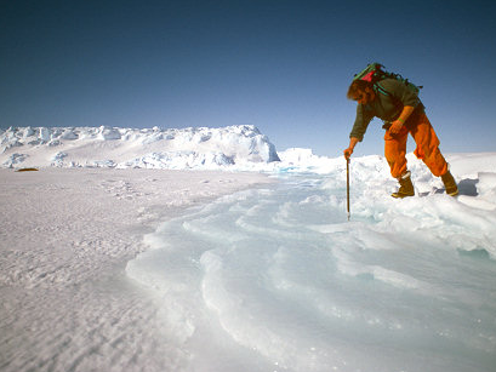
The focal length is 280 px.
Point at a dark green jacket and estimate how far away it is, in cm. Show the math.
Location: (386, 106)
Endpoints: (349, 135), (412, 91)
Span in pixels = √((412 − 349)² + (135 − 91)²) = 77 px
Real span ≈ 88.0 cm
Distance = focal length × real span / span in pixels = 280 × 88.0 / 77 = 320.0 cm
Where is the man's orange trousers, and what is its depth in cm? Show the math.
Location: (421, 150)
Endpoints: (385, 144), (438, 149)
Span in pixels = √((438 − 385)² + (149 − 144)²) = 53 px
Real span ≈ 60.6 cm
Distance = focal length × real span / span in pixels = 280 × 60.6 / 53 = 320.2 cm
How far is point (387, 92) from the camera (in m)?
3.212
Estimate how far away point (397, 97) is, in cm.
321.2
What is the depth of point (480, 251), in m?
2.062
